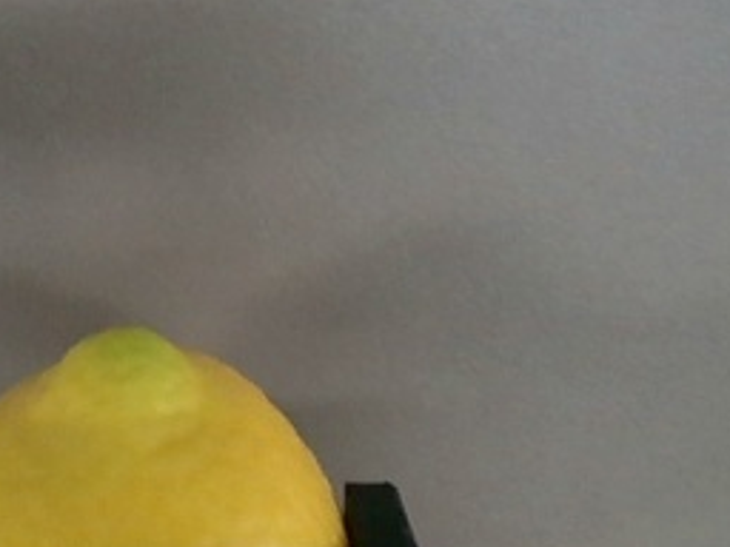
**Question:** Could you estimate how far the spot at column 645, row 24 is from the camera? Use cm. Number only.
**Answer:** 18.6

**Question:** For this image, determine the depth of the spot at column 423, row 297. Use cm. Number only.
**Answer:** 19.7

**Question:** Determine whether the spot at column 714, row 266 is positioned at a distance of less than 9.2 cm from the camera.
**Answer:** No.

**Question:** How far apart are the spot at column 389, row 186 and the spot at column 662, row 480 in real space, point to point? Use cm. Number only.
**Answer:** 7.4

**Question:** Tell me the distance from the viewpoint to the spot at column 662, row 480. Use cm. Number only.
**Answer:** 21.2

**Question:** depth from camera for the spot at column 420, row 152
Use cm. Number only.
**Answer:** 18.9

